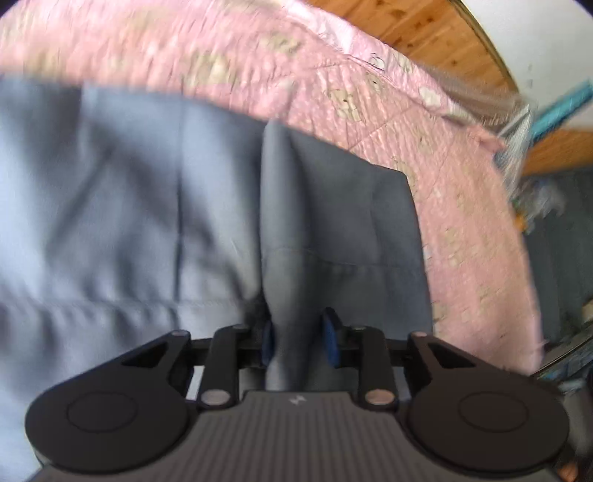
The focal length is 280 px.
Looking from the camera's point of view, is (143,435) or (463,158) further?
(463,158)

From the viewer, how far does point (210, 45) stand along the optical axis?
22.4cm

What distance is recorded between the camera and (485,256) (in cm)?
39.9

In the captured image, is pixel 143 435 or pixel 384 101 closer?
pixel 143 435

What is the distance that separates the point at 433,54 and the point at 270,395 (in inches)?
24.78

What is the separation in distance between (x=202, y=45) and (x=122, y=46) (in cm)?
8.8

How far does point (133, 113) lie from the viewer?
0.497 ft

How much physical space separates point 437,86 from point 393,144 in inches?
10.60

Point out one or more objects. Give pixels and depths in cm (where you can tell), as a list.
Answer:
- pink quilt [370, 92]: 35.0 cm
- wire rack [514, 148]
- grey-blue garment [155, 207]: 14.7 cm

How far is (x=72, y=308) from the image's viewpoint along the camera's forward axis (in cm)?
10.7

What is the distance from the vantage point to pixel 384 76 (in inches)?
14.85

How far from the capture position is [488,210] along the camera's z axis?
1.558ft

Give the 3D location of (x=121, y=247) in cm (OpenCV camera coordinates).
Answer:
(-9.8, -0.3, 13.1)

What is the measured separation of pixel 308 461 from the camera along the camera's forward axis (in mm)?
41

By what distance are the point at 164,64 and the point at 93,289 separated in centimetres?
21.1

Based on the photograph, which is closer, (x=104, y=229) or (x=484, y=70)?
(x=104, y=229)

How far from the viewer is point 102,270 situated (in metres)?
0.122

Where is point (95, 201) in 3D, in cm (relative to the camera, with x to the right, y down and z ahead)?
(-11.9, -3.0, 12.8)
